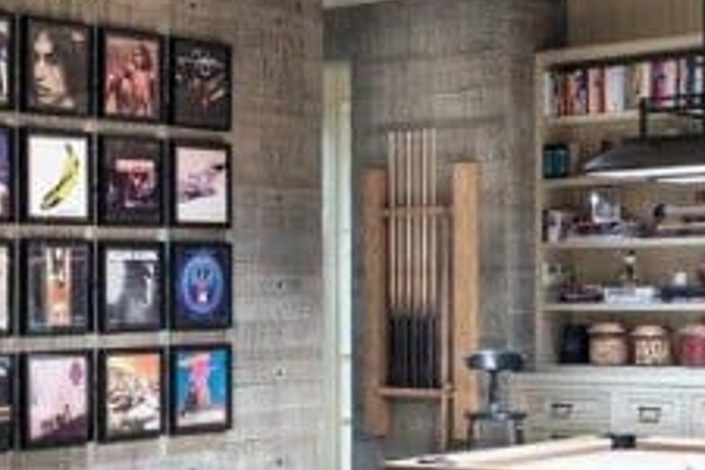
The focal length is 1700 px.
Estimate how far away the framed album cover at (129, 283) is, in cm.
683.2
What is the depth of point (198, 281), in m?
7.109
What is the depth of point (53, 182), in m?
6.531
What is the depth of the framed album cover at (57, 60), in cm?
653.9
